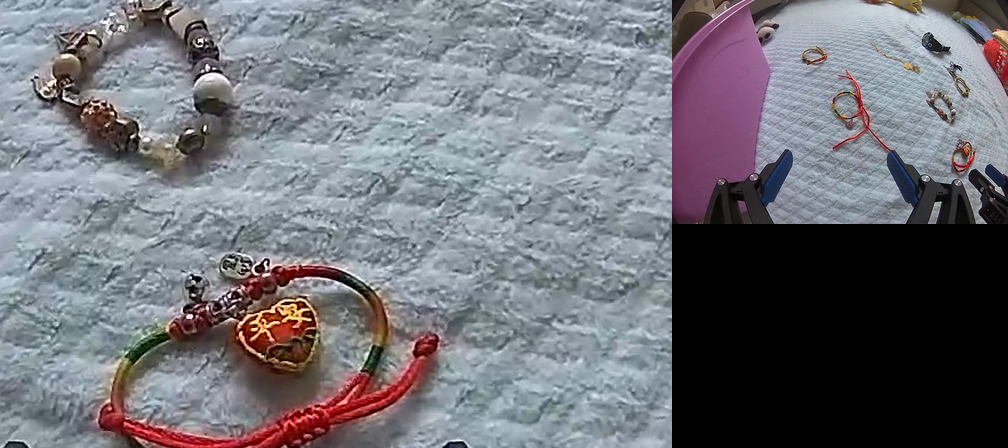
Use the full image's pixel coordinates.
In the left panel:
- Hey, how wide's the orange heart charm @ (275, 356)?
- Roughly 0.7 inches.
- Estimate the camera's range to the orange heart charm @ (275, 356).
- Roughly 6.6 inches.
